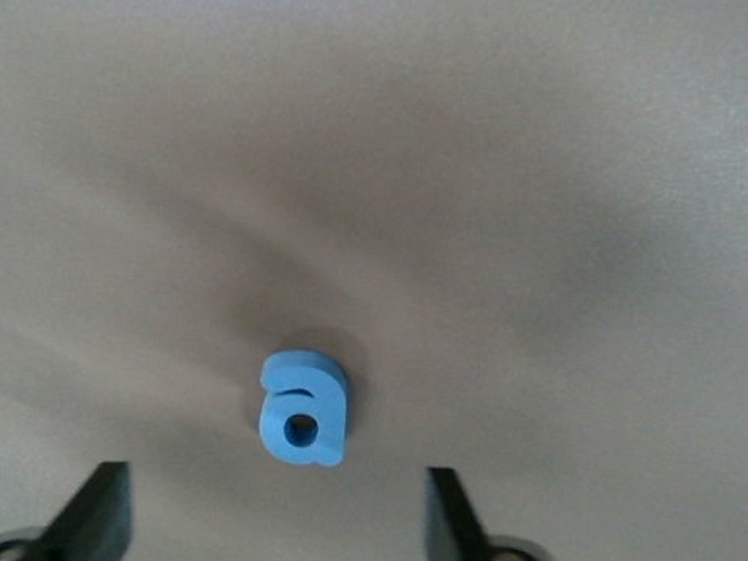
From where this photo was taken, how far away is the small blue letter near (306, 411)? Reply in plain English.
The distance from the camera to the small blue letter near (306, 411) is 16.8 centimetres.
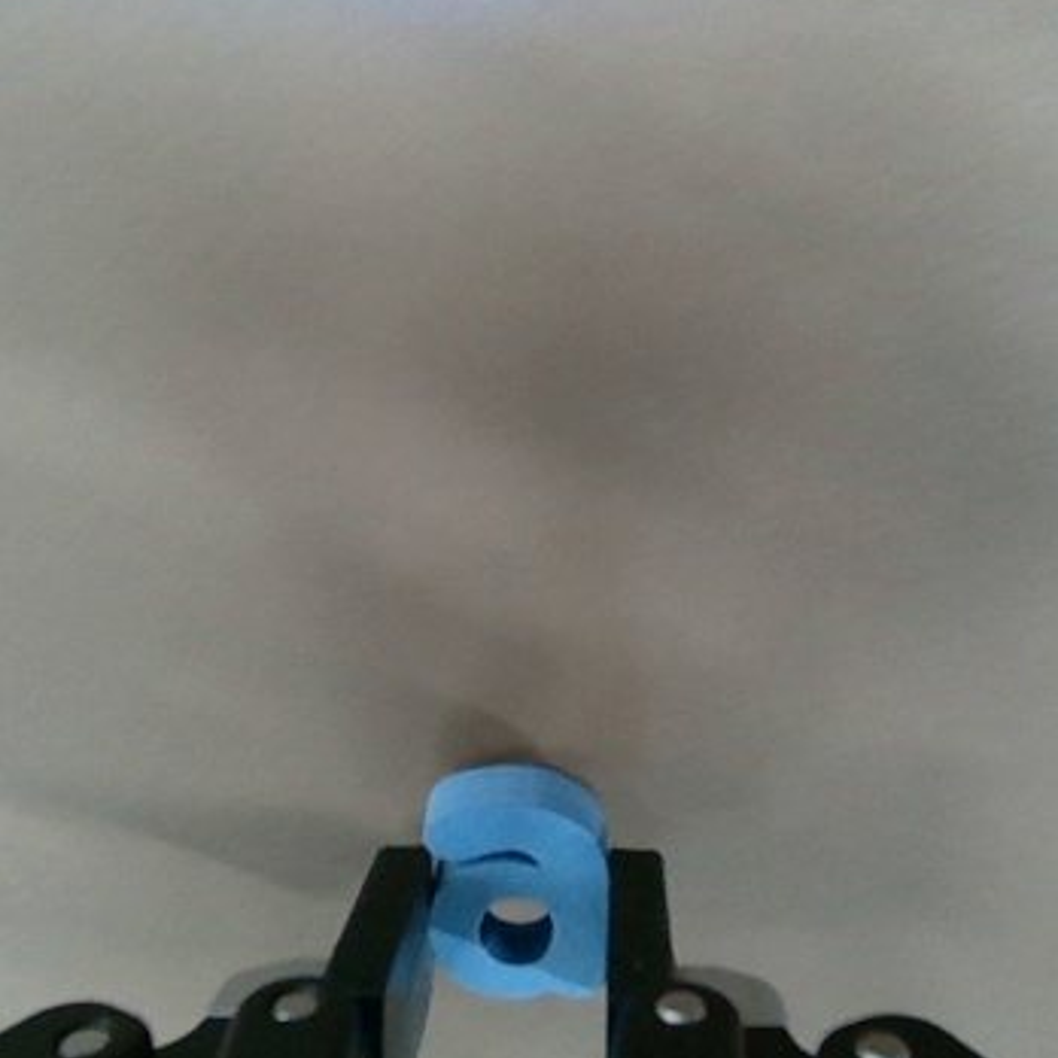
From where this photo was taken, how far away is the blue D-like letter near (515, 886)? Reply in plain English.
The distance from the camera to the blue D-like letter near (515, 886) is 15.0 centimetres.
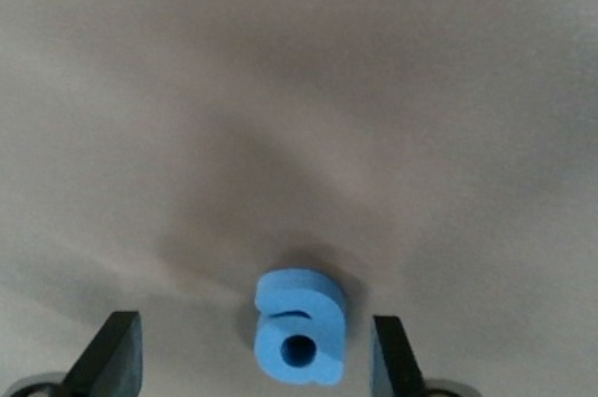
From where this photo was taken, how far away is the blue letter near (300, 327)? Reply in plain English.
The distance from the camera to the blue letter near (300, 327) is 15.6 centimetres.
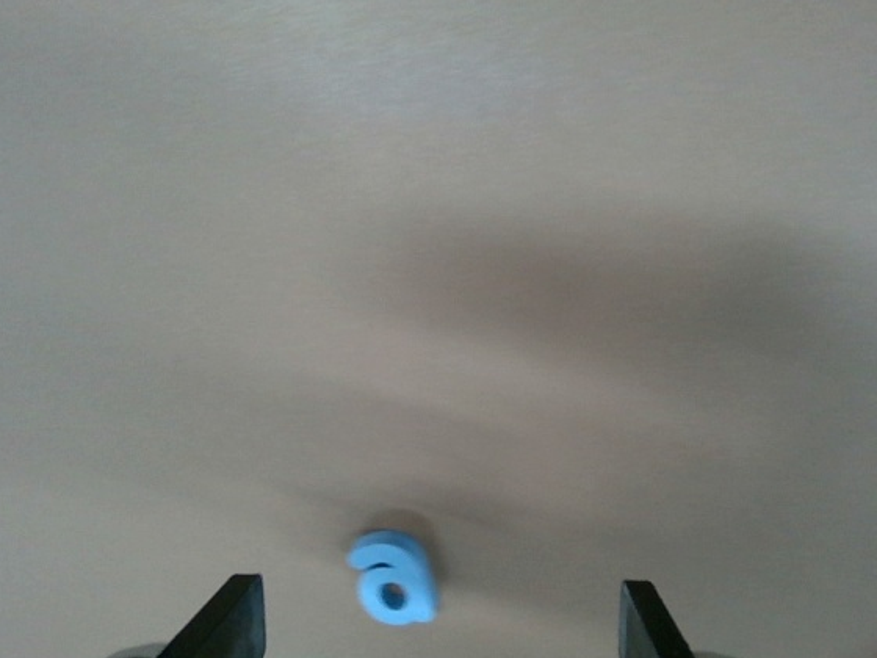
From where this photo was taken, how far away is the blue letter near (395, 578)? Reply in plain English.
The distance from the camera to the blue letter near (395, 578) is 20.2 centimetres.
